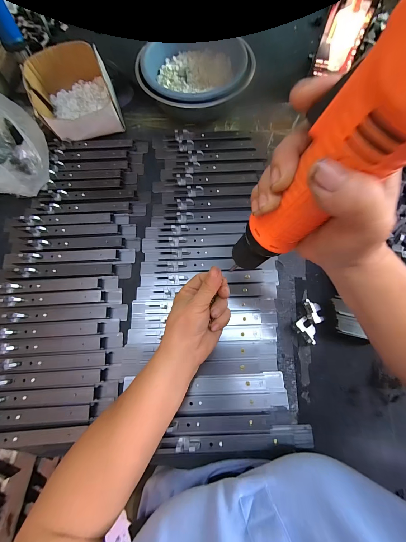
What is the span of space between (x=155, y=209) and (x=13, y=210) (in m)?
0.262

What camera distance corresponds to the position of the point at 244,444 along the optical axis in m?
0.285

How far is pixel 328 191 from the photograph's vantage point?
107 mm

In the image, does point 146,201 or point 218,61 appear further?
point 218,61

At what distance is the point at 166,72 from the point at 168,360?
0.566 m

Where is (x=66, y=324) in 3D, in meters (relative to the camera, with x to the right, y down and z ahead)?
(-0.201, 0.079, 0.343)

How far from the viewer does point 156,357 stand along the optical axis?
254 millimetres

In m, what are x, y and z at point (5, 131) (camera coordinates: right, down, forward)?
(-0.354, -0.250, 0.418)

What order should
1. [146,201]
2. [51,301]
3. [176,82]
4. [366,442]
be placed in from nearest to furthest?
1. [366,442]
2. [51,301]
3. [146,201]
4. [176,82]

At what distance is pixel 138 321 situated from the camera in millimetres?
357

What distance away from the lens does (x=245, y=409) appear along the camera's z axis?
11.76 inches

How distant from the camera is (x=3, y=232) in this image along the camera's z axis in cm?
41.1

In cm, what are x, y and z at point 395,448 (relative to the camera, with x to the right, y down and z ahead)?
(24.6, 22.6, 29.7)

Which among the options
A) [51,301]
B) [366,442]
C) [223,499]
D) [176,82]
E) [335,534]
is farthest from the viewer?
[176,82]

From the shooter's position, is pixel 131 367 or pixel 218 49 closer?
pixel 131 367

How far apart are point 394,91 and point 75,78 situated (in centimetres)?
59.6

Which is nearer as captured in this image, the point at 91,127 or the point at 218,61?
the point at 91,127

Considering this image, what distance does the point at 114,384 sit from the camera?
12.75 inches

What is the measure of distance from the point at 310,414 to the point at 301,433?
1.09 inches

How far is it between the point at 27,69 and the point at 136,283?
43.8 centimetres

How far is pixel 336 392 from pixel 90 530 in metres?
0.310

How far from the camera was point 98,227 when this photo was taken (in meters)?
0.396

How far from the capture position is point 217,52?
0.495 meters
